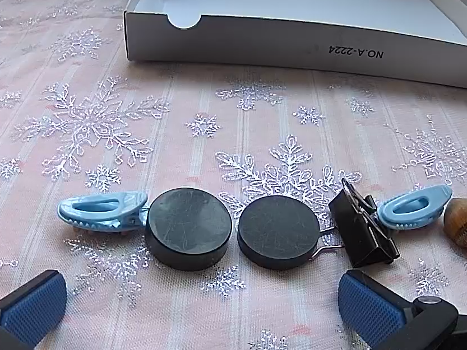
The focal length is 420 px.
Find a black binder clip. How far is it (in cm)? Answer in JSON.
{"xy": [363, 232], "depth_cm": 15.8}
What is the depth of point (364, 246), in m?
0.16
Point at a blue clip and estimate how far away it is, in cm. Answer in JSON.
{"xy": [101, 209], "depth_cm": 17.1}
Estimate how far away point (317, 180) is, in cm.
19.6
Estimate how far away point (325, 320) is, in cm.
14.4
